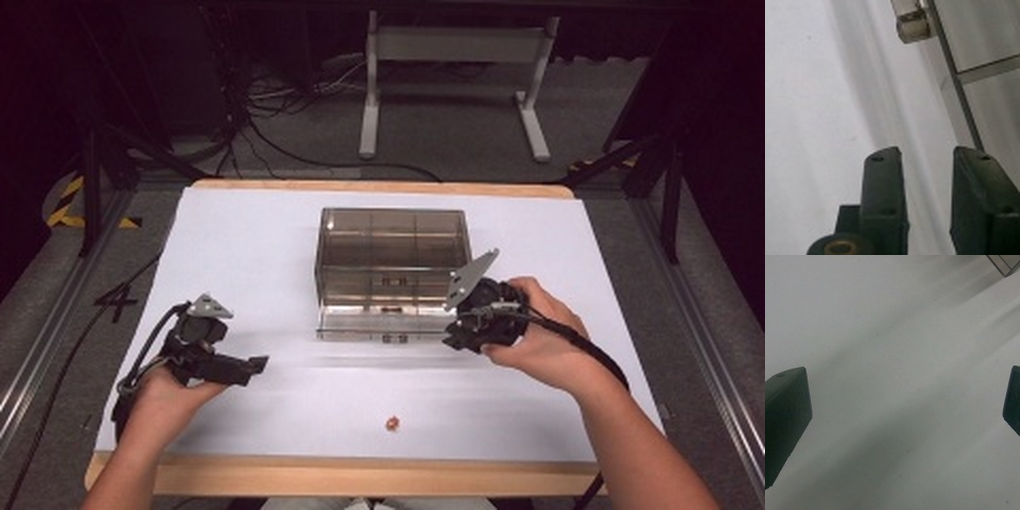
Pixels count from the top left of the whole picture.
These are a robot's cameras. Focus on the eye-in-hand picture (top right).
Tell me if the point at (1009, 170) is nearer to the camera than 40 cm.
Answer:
yes
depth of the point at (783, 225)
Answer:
18.6 cm
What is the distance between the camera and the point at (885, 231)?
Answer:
7.4 cm
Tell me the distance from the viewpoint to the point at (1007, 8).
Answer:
21.6 cm
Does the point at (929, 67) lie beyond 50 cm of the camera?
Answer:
no
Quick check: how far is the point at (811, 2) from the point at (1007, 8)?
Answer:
9.9 cm
